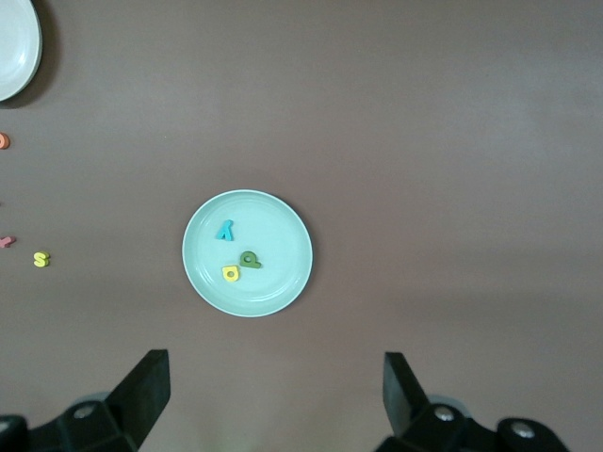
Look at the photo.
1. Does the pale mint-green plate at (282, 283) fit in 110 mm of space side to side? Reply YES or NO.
NO.
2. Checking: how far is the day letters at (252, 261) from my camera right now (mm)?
Roughly 568 mm from the viewpoint.
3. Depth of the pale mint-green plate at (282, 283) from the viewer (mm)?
That's 574 mm.
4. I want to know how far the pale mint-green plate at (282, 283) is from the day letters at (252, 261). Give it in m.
Roughly 0.059 m.
